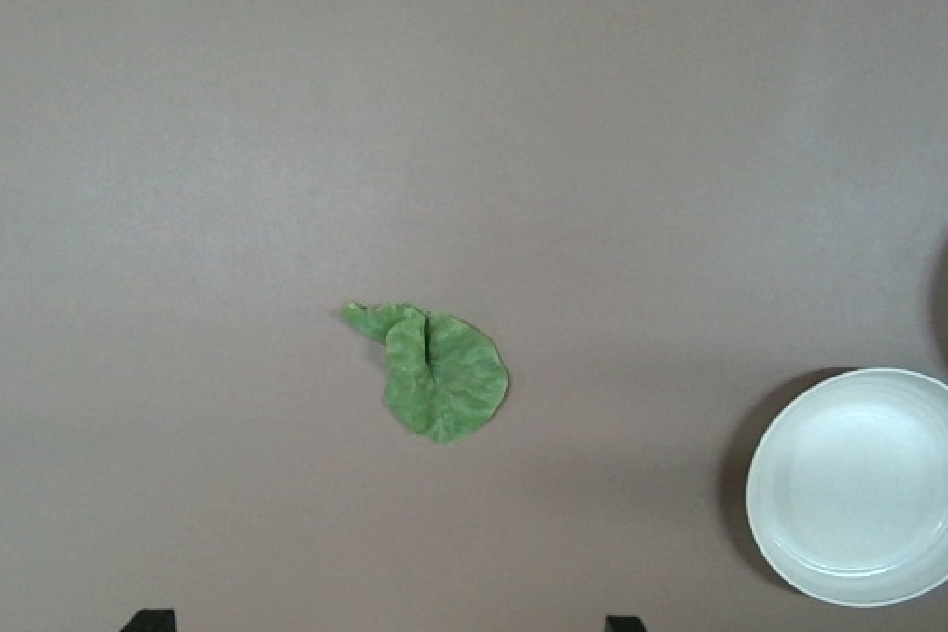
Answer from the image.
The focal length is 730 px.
Q1. How wide is the leaf seen at (450, 379), for grasping purposes? Use centimeters.
A1. About 8.5 cm.

Q2. How far is the plate seen at (872, 483) from the leaf seen at (450, 379)? Use centimeters.
A2. About 35.5 cm.

